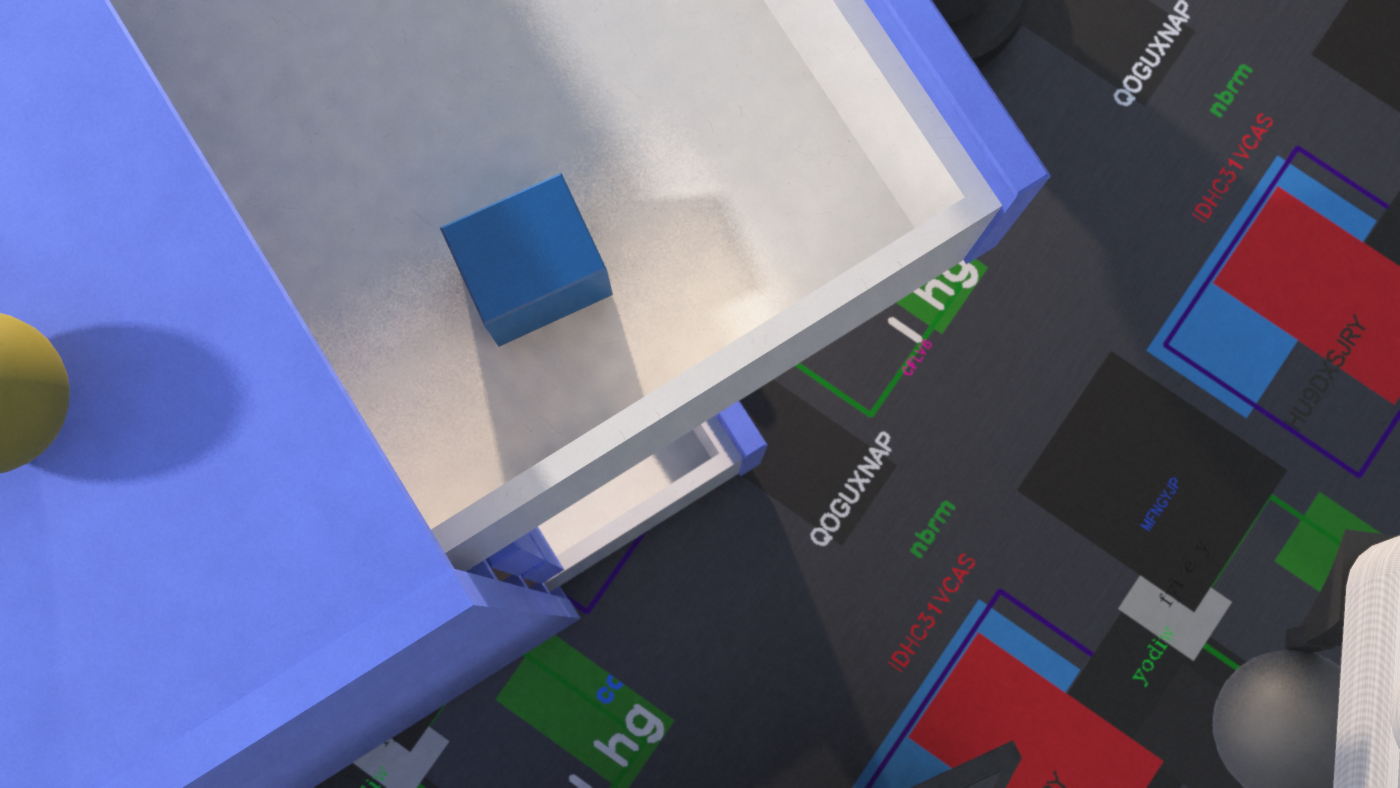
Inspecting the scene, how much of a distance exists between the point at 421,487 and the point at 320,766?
0.742 feet

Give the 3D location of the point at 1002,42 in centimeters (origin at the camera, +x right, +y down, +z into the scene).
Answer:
(16.2, -18.8, 89.0)

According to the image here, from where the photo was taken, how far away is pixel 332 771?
2.702 feet

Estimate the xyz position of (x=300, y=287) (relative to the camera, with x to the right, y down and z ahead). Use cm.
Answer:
(-13.5, -3.6, 56.2)

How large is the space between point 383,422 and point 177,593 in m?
0.123

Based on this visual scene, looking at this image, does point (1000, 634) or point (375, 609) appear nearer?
point (375, 609)

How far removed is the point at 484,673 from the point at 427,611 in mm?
377

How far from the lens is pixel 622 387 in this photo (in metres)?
0.558

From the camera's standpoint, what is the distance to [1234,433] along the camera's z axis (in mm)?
891

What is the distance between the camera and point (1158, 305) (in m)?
0.900

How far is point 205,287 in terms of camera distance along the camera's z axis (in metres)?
0.458

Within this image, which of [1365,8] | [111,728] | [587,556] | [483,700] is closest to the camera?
[111,728]

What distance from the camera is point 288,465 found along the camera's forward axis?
1.481ft

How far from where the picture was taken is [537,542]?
2.234ft

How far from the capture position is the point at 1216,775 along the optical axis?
34.06 inches

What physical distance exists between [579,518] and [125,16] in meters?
0.375

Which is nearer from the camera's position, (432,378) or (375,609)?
(375,609)
